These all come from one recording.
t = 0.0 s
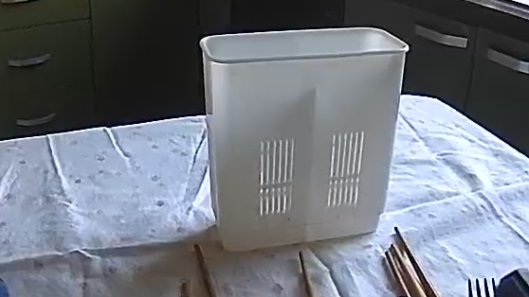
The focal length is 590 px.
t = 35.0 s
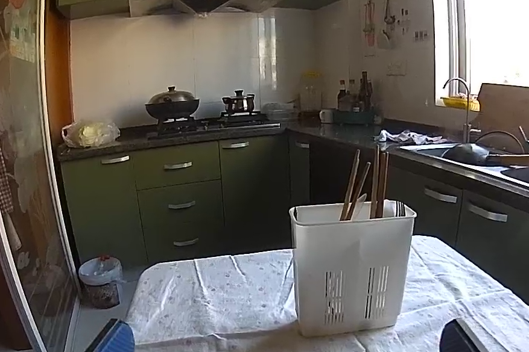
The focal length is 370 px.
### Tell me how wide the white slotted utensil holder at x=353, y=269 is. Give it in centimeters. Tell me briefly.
I'd say 13.8 centimeters.

